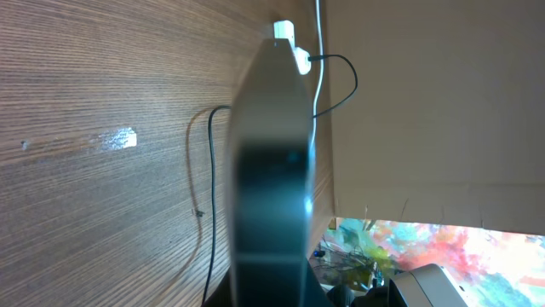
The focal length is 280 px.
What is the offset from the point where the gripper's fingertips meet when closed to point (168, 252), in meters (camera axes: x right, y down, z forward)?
(-0.114, 0.074, 0.205)

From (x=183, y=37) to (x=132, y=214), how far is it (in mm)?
203

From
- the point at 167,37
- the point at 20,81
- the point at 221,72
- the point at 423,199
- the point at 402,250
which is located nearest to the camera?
the point at 20,81

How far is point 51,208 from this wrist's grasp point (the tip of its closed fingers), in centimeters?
19.3

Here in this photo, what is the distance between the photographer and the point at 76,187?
21.6 cm

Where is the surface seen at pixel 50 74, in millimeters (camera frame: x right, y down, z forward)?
(-162, -58, 199)

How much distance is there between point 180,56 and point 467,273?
8.449 feet

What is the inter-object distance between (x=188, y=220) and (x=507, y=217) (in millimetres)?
885

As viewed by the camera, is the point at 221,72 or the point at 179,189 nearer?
the point at 179,189

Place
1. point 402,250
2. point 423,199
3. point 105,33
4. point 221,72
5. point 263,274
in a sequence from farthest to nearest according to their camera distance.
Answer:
point 402,250 → point 423,199 → point 221,72 → point 105,33 → point 263,274

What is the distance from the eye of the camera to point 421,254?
220.3 cm

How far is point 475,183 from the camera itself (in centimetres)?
78.4

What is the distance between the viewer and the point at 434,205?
2.765ft

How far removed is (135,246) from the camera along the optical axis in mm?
264

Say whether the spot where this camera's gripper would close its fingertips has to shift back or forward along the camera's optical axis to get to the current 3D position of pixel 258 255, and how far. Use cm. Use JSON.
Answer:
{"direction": "back", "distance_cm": 3.7}

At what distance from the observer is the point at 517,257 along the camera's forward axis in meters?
1.925

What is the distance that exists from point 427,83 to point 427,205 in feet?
1.202

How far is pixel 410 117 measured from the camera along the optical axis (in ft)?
2.685

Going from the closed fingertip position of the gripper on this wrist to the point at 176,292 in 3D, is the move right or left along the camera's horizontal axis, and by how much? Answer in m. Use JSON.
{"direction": "left", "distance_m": 0.020}

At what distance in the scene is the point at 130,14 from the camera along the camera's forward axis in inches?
10.12

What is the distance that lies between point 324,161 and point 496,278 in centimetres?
206.4

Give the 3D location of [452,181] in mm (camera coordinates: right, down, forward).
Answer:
(529, 79, 808)

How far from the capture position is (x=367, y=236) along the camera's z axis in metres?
2.375

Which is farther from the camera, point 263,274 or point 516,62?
point 516,62

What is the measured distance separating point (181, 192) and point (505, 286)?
2614 millimetres

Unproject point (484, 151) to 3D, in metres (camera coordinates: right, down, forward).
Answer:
(0.588, -0.008, 0.758)
